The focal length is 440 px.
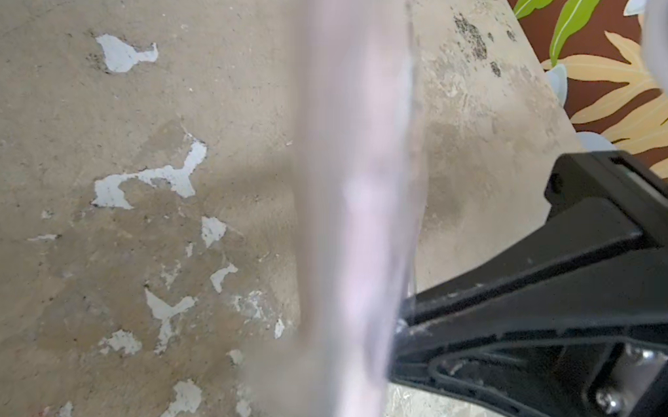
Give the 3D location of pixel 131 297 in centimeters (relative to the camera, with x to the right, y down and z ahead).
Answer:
(-8.8, 3.6, 19.5)

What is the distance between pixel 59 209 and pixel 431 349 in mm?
163

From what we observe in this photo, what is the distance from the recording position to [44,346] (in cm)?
17.2

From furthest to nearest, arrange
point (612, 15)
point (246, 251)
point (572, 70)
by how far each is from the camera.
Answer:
point (572, 70)
point (612, 15)
point (246, 251)

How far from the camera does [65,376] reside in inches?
6.78

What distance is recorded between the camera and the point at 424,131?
37.0cm

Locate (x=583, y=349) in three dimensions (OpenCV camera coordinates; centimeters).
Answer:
(7.4, 3.9, 12.9)

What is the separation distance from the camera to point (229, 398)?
8.07 inches

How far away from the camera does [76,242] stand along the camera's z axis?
189 millimetres

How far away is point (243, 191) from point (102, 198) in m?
0.07

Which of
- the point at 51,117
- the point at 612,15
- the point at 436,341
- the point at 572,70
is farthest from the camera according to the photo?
the point at 572,70

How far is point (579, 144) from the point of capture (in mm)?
578

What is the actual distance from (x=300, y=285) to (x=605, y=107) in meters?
0.59

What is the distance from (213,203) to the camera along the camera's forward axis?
0.23 meters

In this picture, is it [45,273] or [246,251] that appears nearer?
[45,273]

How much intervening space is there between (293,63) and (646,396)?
0.854ft

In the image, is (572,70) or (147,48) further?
(572,70)

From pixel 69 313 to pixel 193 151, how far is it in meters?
0.09

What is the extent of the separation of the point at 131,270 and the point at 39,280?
34mm

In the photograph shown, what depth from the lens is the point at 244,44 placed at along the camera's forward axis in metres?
0.28

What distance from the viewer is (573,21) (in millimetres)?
618

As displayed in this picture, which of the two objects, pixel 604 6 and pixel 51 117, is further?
pixel 604 6

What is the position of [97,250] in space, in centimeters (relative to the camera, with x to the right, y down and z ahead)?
(-10.2, 1.7, 19.3)
